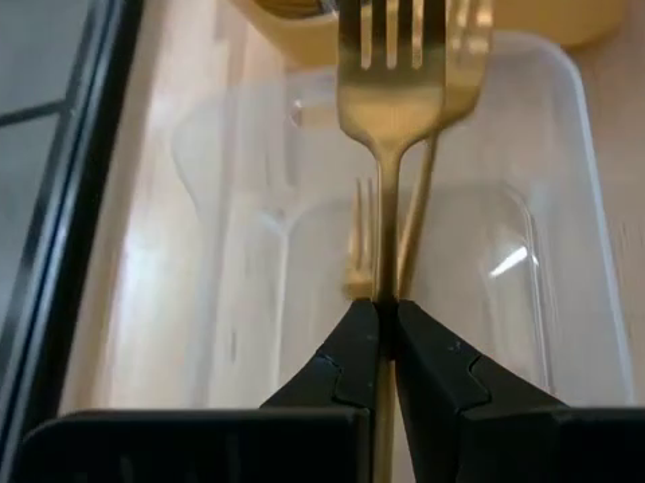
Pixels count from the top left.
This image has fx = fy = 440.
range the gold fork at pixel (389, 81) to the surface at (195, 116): 216 millimetres
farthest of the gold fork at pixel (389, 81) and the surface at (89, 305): the surface at (89, 305)
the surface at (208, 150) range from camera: 272 millimetres
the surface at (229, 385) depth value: 217 millimetres
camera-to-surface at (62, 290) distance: 267 millimetres
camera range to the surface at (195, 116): 287 millimetres
